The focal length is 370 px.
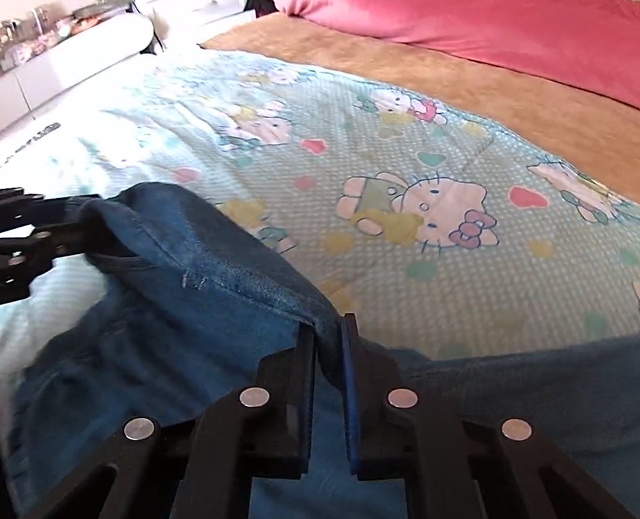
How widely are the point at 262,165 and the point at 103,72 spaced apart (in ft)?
4.28

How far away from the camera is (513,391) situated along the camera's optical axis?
0.434 ft

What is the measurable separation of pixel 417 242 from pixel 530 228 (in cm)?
9.2

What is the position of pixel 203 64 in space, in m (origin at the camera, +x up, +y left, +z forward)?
(0.376, 0.230, 0.625)

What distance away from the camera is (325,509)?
0.12m

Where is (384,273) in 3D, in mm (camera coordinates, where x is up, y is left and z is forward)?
(-10, -43, 249)

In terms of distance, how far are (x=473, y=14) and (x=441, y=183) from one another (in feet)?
1.43

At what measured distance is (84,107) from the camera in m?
0.58

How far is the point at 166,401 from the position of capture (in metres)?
0.15

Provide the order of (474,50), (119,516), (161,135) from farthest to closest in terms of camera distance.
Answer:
1. (474,50)
2. (161,135)
3. (119,516)

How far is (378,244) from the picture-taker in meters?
0.27

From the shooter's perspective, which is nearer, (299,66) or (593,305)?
(593,305)

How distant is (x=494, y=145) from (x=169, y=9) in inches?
61.14

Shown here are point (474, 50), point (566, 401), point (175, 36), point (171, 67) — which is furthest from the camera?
point (175, 36)

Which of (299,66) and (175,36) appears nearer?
(299,66)

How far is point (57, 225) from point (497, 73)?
1.918 feet

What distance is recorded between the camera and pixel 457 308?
219 millimetres

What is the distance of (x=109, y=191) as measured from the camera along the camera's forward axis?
0.36 m

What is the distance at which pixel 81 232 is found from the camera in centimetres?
17.1

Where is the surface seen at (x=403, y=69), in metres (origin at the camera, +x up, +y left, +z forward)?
(0.284, -0.125, 0.495)

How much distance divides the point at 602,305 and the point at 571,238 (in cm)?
6.4

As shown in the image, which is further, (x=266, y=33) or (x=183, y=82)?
(x=266, y=33)

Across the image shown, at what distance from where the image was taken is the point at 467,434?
2.67 inches
